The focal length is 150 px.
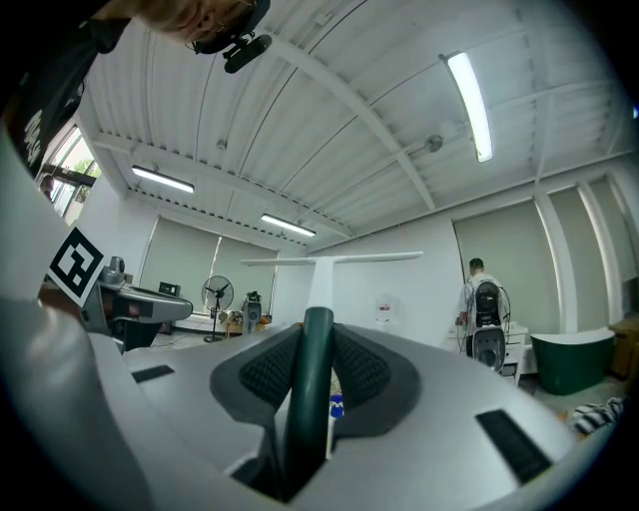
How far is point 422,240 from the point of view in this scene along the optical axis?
232.9cm

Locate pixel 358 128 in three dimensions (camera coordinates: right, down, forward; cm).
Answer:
(39.9, -128.4, 126.8)

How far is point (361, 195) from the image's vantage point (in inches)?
91.08

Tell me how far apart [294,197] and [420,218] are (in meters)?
2.332

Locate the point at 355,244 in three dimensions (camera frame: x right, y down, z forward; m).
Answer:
(0.846, -0.190, 3.506)

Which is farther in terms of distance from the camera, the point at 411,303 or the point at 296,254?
the point at 296,254

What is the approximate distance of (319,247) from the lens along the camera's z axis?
437.6 cm

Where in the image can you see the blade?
(329, 260)

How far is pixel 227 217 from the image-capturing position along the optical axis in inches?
129.14

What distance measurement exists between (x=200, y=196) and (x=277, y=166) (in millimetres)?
1931

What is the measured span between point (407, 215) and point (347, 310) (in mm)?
2328

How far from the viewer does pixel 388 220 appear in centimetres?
274.4

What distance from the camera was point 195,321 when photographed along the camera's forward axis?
260.0 centimetres

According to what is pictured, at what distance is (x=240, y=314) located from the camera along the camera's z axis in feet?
10.510

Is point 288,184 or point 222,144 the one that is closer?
point 222,144

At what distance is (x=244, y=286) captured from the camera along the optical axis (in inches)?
143.63

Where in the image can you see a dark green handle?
(312, 370)

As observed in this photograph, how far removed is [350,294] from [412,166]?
2692mm

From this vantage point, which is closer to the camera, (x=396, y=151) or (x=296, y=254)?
(x=396, y=151)
